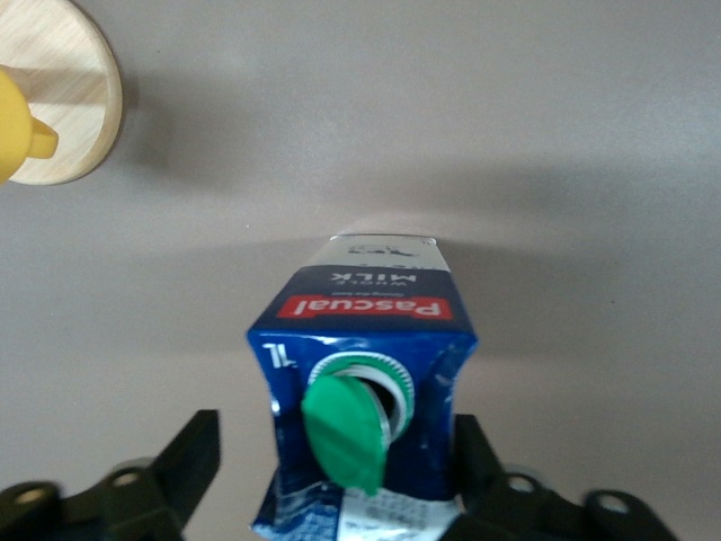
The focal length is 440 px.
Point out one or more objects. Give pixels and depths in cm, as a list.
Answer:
- carton [361,310]: 11.9 cm

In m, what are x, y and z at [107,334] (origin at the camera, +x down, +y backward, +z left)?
(0.047, -0.345, 0.204)

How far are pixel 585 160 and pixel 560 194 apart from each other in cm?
2.7

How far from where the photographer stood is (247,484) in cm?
37.0

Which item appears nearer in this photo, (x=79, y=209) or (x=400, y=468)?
(x=400, y=468)

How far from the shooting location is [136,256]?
32.8cm

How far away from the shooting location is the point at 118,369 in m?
0.351

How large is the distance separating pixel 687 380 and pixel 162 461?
361 mm

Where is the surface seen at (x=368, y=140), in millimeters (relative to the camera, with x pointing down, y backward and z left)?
(-92, -297, -3)

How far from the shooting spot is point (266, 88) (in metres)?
0.293

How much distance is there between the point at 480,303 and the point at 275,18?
23.9 centimetres

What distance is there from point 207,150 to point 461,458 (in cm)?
26.4

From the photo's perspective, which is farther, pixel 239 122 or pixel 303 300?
pixel 239 122

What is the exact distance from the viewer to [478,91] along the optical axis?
28.5cm

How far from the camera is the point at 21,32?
28.8 cm

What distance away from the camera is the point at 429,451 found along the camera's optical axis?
0.116 meters

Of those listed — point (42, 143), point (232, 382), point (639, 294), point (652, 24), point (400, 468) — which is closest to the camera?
point (400, 468)

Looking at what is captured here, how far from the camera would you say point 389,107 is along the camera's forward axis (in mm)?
291
